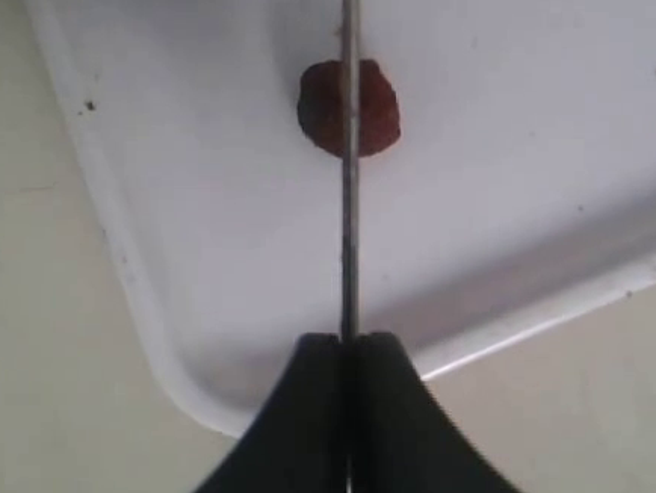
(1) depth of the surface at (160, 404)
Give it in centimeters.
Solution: 19.1 centimeters
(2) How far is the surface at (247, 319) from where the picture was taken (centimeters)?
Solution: 19.0 centimeters
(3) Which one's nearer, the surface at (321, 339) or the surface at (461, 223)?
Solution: the surface at (321, 339)
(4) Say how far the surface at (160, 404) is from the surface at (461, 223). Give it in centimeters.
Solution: 8.8 centimeters
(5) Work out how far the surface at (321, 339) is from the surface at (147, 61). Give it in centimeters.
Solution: 11.8 centimeters
